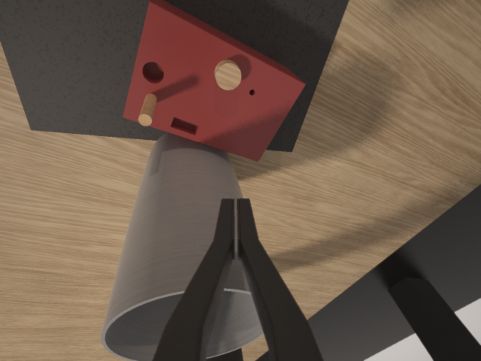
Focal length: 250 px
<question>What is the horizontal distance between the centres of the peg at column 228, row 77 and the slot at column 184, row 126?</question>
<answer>5.6 centimetres</answer>
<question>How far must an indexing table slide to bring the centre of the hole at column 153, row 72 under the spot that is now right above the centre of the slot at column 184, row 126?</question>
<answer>4.7 centimetres</answer>
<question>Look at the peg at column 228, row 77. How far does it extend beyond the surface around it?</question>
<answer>1.0 centimetres</answer>
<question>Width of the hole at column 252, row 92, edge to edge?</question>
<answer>0.5 centimetres</answer>
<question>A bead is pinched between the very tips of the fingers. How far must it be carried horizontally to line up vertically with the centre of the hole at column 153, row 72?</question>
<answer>5.1 centimetres</answer>
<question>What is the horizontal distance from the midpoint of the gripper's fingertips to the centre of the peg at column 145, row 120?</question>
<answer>4.8 centimetres</answer>
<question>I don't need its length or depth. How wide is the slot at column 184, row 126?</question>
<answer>1.0 centimetres</answer>
